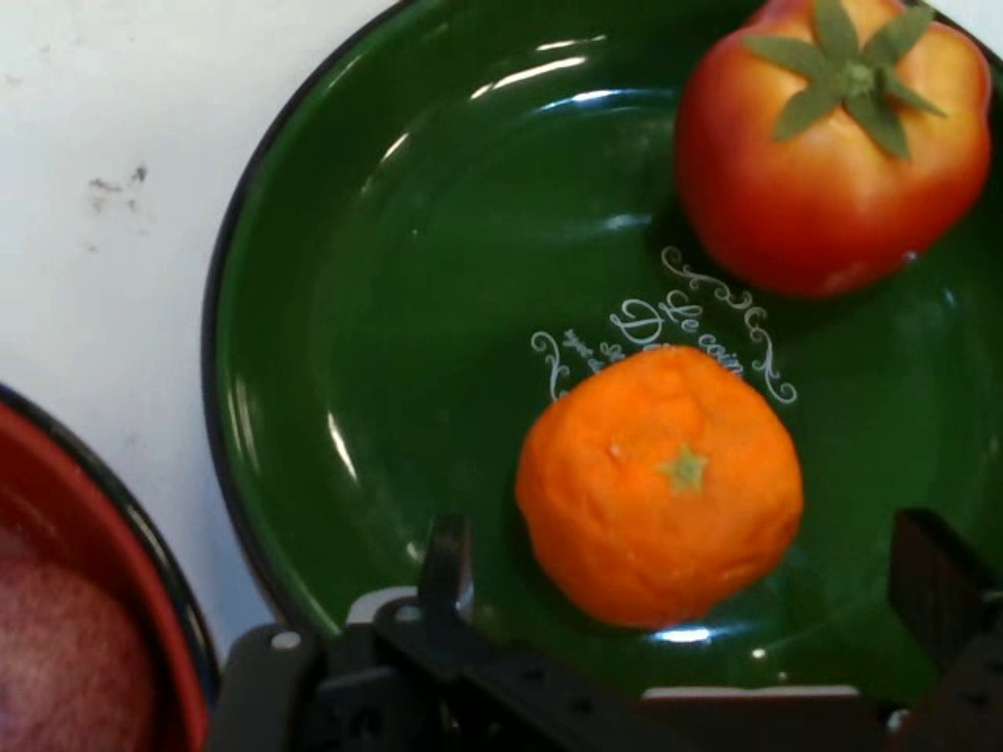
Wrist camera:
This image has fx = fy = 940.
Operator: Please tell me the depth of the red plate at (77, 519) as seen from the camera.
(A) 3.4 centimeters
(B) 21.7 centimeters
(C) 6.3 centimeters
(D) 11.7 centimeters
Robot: B
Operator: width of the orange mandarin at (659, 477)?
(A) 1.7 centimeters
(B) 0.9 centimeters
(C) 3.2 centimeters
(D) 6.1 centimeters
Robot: D
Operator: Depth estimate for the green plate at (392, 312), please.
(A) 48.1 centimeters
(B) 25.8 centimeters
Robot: B
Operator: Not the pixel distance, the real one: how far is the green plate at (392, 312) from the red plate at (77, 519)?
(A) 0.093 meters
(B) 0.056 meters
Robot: A
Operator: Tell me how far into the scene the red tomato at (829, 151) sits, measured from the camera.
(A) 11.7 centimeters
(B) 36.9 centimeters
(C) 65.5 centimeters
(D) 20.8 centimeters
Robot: D
